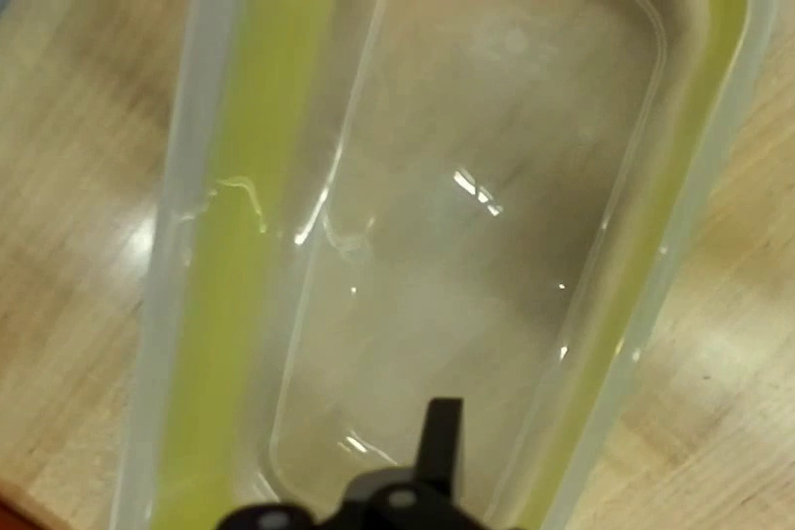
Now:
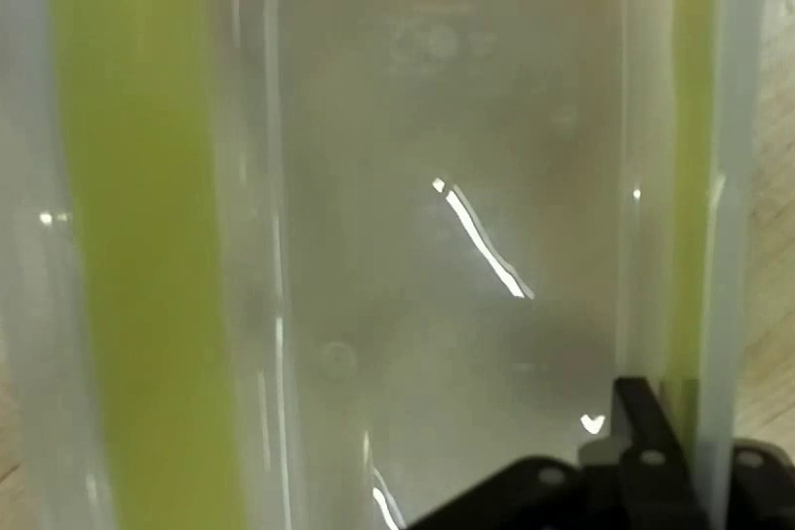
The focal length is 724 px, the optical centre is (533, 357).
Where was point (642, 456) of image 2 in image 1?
on the gripper
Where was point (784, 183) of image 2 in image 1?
[788, 218]
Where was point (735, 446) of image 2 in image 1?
on the gripper
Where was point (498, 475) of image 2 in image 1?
on the gripper
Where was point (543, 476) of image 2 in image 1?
on the gripper
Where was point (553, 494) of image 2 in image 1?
on the gripper
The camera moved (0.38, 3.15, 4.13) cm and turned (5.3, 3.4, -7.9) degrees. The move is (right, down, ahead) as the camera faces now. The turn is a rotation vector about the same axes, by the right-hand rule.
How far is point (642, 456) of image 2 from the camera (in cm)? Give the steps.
Same point in image 1: it moves with the camera, so can't triangulate
Estimated depth: about 13.0 cm
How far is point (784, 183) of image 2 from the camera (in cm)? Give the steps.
Same point in image 1: (788, 218)
Lens distortion: small
With the camera's turn undone = (788, 218) rotated by (-5.3, -3.4, 7.9) degrees = (750, 320)
Shift in y = 320 - 183 = 137 px
Pixels from centre = 320 - 357 = -37 px
Depth = (focal length * move down - pixels from centre * move ahead) / shift = (724 * 3.15 - (-37) * 4.13) / 137 = (2280.6 - (-152.81)) / 137 = 2433.41 / 137 = 17.8 cm
